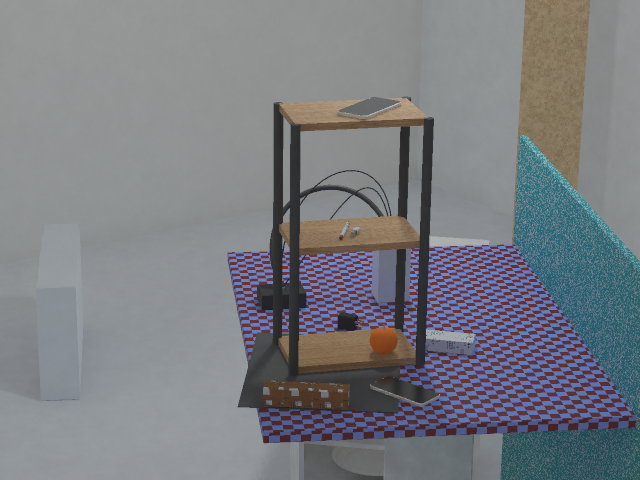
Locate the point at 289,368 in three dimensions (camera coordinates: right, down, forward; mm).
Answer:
(-68, 285, 3594)

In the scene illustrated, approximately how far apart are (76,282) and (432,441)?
138.9 cm

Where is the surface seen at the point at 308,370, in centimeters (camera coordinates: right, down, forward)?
(-2.6, 29.1, 361.1)

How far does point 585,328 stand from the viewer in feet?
12.432

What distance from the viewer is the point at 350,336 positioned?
377.3 centimetres

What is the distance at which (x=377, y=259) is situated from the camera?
4005 millimetres

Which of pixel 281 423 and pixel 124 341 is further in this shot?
pixel 124 341

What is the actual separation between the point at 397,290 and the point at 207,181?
3.398m

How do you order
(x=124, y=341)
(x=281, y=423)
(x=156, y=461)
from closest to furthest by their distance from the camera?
(x=281, y=423) < (x=156, y=461) < (x=124, y=341)

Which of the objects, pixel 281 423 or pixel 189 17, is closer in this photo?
pixel 281 423

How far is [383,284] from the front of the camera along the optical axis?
4.012 metres

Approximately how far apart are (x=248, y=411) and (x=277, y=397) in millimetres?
1893

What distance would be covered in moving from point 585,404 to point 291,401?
2.075ft

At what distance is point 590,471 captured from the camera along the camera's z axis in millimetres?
3780

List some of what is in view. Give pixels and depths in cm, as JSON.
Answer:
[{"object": "plug", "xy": [348, 321], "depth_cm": 384.5}]

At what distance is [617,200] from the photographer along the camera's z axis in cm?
671.3

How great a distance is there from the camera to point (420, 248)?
3.571 metres

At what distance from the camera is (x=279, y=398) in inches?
135.16
